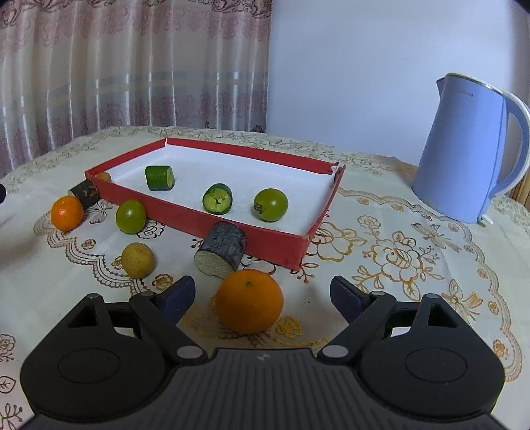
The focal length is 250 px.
Which of these two is further from the camera: the green fruit @ x=271, y=204, the yellow fruit @ x=137, y=260?

the green fruit

Does the green fruit @ x=271, y=204 fit in 16 millimeters of space side to side? Yes or no?

no

The red tray @ x=185, y=215 or the blue kettle @ x=464, y=155: which one is farther away from the camera?

the blue kettle

